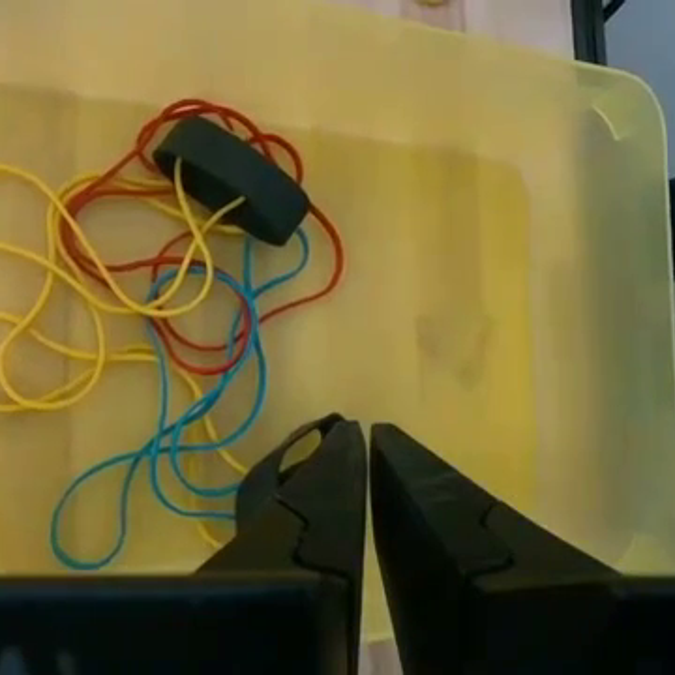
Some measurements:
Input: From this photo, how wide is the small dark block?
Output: 1.1 in or so.
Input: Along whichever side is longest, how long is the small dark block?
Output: About 2.2 in, I think.
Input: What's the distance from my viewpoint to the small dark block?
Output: Roughly 8.2 in.
